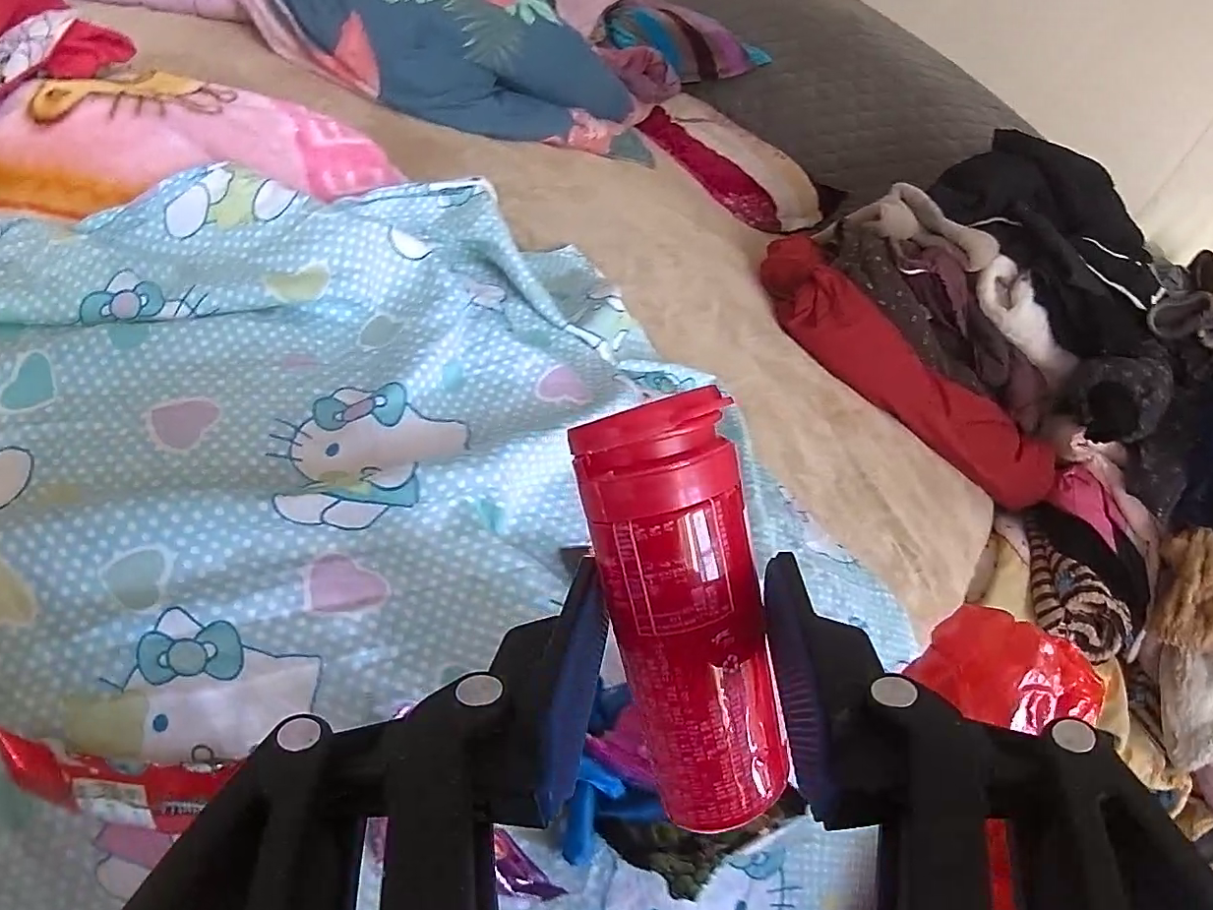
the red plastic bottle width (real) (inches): 1
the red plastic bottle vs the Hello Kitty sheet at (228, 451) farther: Hello Kitty sheet
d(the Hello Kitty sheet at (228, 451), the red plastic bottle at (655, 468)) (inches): 9
